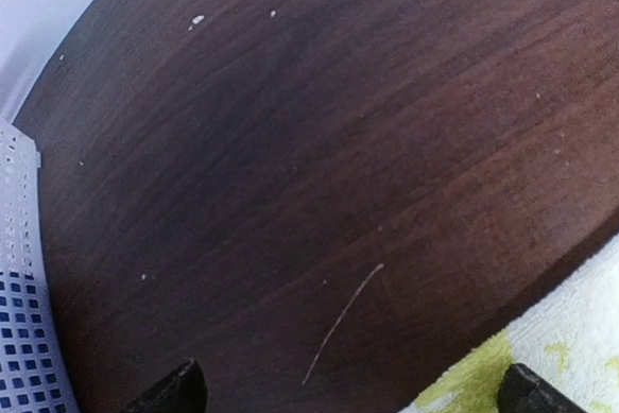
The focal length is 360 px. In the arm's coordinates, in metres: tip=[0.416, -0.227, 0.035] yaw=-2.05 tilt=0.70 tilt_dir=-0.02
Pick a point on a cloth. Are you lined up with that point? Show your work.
Cloth: pixel (600, 338)
Spot straight below the gripper: (375, 371)
Offset right in the picture ~ 0.074 m
Offset up in the picture ~ 0.011 m
Picture right, in the arm's axes = (cos(yaw), sin(yaw)) = (cos(-2.05), sin(-2.05)) = (-0.461, -0.887)
Picture up, in the arm's axes = (-sin(yaw), cos(yaw)) = (0.887, -0.461)
Move = offset right * picture right + offset up * picture up = 0.074 * (-0.461, -0.887) + 0.011 * (0.887, -0.461) = (-0.024, -0.071) m
Goal = tip + move = (0.416, -0.227) + (-0.024, -0.071) = (0.392, -0.298) m
Distance to move = sqrt((-0.024)**2 + (-0.071)**2) = 0.075 m
Lined up (within 0.02 m)? 0.075 >= 0.02, so no
